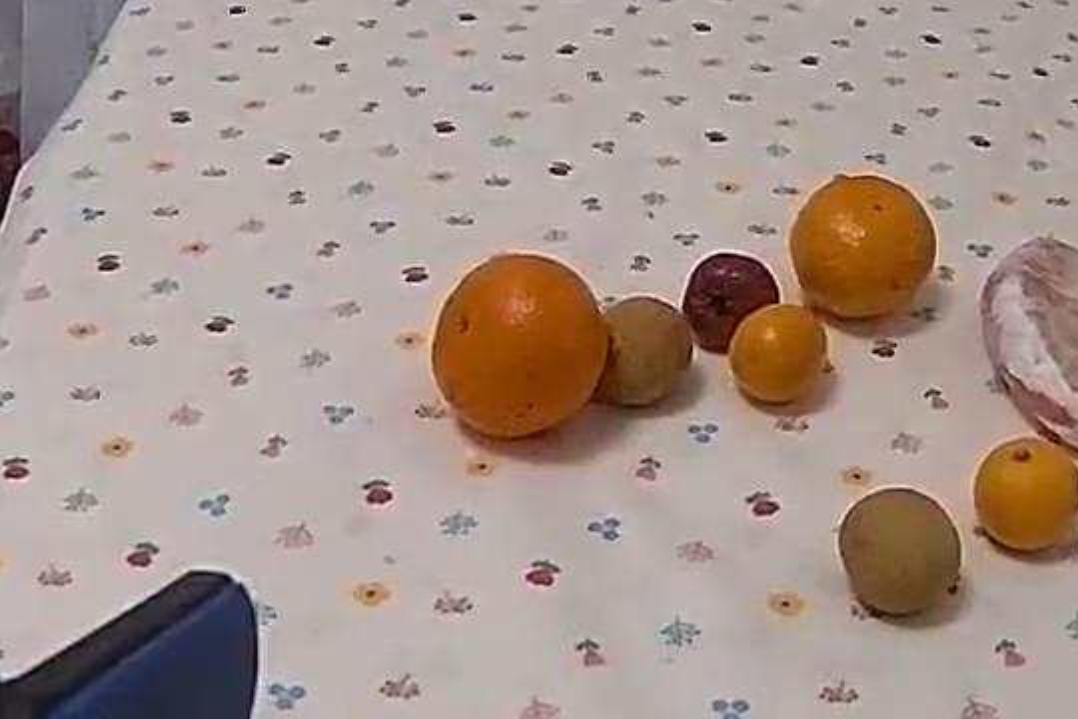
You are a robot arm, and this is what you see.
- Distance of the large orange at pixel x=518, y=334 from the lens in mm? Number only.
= 332
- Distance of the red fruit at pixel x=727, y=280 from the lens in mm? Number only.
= 381
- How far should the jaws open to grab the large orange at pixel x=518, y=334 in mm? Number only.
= 41
